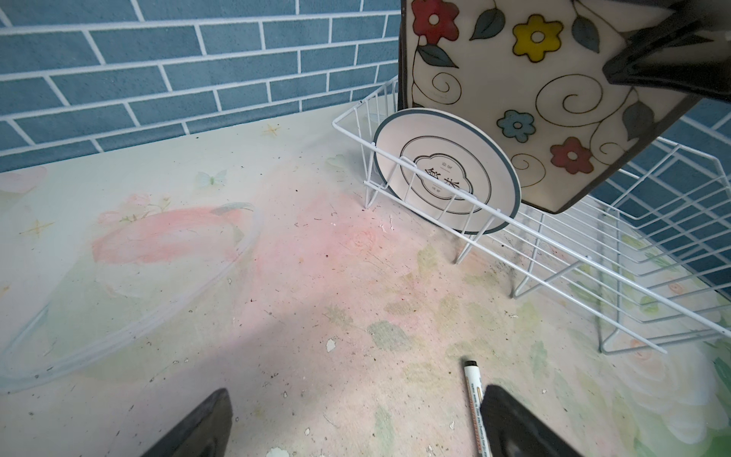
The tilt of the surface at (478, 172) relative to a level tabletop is 76 degrees.
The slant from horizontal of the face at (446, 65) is 81 degrees.
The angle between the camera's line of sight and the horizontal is 49 degrees.
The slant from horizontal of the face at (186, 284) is 0 degrees.
